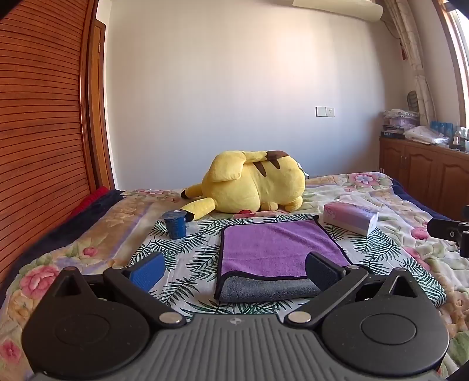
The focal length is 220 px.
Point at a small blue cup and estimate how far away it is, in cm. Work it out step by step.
Location: (175, 224)
Opposite edges: (174, 210), (174, 239)
Size in the image = 239 − 210 = 29 px
Actual size ≈ 7.8 cm
Distance = focal length × actual size ÷ size in the image = 220 × 7.8 ÷ 29 = 59.2 cm
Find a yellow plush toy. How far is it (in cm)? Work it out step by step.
Location: (249, 185)
Opposite edges: (201, 182), (305, 182)
Size in the image = 305 − 201 = 104 px
Actual size ≈ 37.0 cm
Distance = focal length × actual size ÷ size in the image = 220 × 37.0 ÷ 104 = 78.3 cm
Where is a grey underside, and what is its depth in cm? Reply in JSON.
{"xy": [264, 289], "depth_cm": 34.0}
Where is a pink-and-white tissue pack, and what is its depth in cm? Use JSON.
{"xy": [350, 218], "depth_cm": 53.0}
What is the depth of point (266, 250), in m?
0.482
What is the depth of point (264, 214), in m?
0.729
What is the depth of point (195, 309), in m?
0.325
